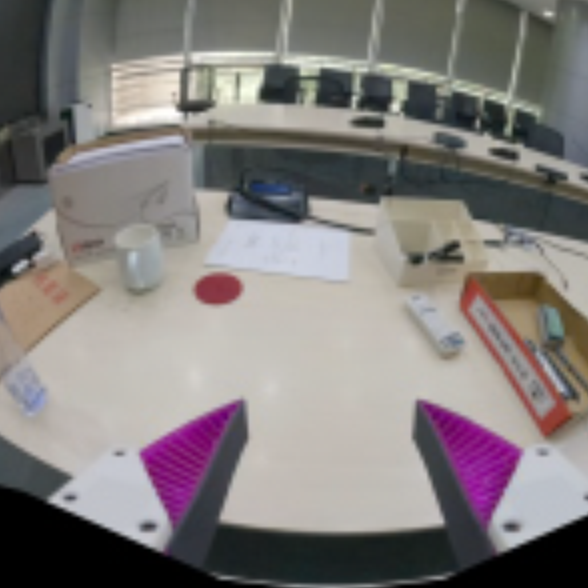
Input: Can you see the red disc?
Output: yes
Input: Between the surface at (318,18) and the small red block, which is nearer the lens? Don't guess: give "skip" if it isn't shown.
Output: skip
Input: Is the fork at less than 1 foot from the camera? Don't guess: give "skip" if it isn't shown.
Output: skip
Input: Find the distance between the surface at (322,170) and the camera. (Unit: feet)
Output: Depth: 7.0 feet.
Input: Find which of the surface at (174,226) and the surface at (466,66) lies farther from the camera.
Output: The surface at (466,66) is the farther one.
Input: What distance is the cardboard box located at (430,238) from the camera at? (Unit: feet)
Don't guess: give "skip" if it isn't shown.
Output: 2.3 feet from the camera.
